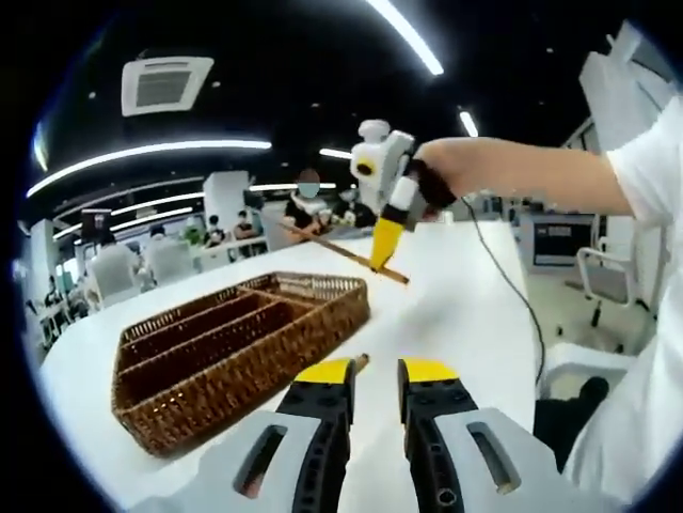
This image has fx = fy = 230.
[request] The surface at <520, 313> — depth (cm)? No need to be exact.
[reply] It's about 25 cm away.
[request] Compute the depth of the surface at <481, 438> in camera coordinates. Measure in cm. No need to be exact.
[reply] About 5 cm from the camera.
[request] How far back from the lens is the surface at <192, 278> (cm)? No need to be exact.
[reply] Estimated at 75 cm.
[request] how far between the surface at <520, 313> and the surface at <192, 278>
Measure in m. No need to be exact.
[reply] That's roughly 1.06 m.
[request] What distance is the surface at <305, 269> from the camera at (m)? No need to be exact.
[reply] 0.65 m, roughly.
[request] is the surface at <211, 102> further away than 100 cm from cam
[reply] yes
